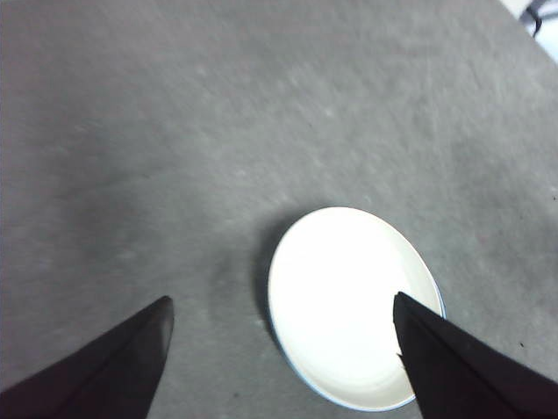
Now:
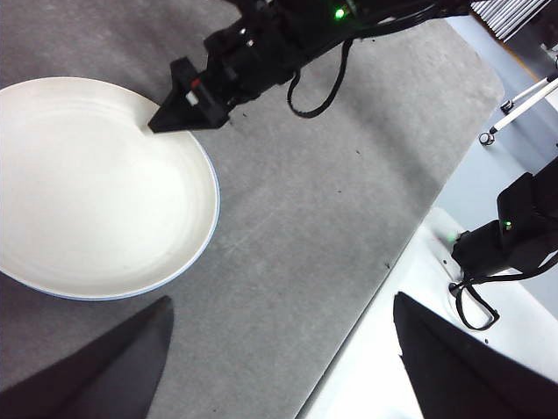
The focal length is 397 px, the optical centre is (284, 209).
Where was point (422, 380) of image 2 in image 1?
on the gripper
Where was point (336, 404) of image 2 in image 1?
out of view
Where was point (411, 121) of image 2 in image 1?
out of view
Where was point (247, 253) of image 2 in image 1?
out of view
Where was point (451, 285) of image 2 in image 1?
out of view
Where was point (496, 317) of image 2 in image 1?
out of view
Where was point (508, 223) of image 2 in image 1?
out of view
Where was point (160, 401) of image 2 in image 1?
out of view
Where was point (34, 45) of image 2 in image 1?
[224, 214]
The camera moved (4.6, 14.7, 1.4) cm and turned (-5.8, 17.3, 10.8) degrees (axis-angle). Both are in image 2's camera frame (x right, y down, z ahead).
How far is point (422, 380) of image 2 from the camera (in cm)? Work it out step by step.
In image 1: it moves with the camera, so can't triangulate
Estimated depth ≈ 10.1 cm
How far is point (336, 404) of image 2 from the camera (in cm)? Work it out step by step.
In image 1: out of view, so can't triangulate
Estimated depth ≈ 37.1 cm
